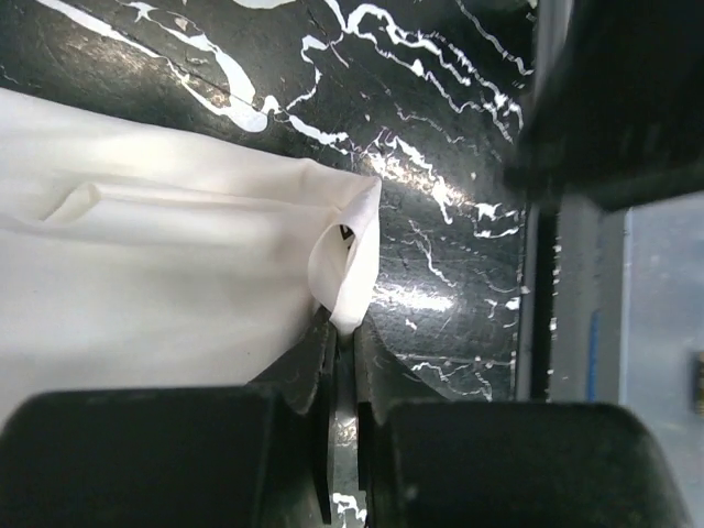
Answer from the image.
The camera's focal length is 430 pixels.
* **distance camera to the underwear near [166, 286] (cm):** 11.5
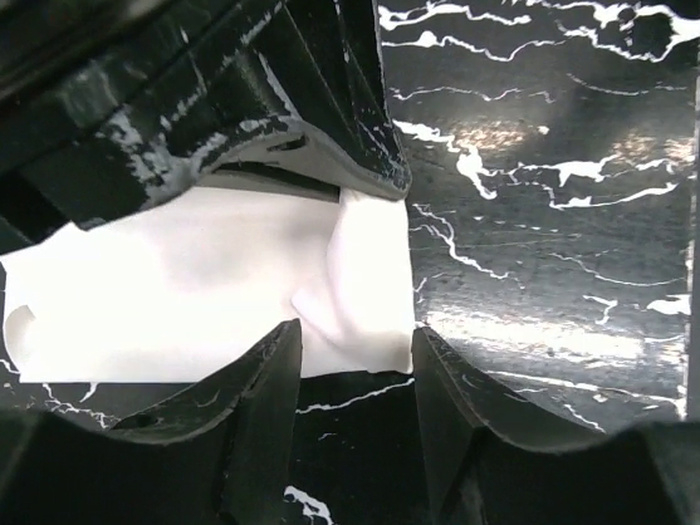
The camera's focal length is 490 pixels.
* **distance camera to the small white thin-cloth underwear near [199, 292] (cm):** 18.8
